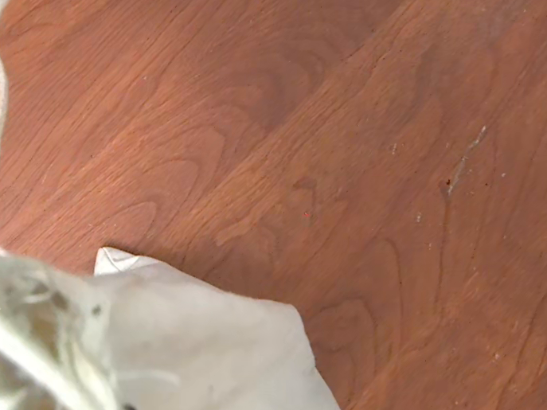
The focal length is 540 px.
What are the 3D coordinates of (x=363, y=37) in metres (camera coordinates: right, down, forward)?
(0.059, -0.112, 0.407)

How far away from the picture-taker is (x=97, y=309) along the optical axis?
7.3 cm

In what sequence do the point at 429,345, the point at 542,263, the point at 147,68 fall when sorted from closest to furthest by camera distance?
the point at 147,68, the point at 429,345, the point at 542,263

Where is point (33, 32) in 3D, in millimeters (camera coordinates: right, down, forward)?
(-161, -109, 329)

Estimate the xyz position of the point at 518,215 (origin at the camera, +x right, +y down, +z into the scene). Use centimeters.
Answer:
(15.2, 0.2, 42.8)

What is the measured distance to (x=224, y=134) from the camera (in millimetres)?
367

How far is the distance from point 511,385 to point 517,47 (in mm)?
214

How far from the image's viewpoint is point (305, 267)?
37.7cm

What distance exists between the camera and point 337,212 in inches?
15.26

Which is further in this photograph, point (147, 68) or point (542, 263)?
point (542, 263)

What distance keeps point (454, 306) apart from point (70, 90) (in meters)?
0.282

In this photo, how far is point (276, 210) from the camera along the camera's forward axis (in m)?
0.374

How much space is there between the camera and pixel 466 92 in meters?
0.427

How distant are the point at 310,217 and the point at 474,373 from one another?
0.437 ft

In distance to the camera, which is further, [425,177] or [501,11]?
[501,11]

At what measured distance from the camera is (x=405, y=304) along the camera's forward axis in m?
0.396

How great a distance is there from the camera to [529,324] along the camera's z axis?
1.383 feet

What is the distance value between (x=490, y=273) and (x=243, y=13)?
227 mm

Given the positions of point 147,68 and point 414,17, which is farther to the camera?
point 414,17

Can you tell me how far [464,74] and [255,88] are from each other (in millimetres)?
150

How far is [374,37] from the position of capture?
1.345 ft

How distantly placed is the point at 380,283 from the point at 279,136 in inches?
4.26

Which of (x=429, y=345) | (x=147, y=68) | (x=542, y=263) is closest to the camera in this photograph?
(x=147, y=68)
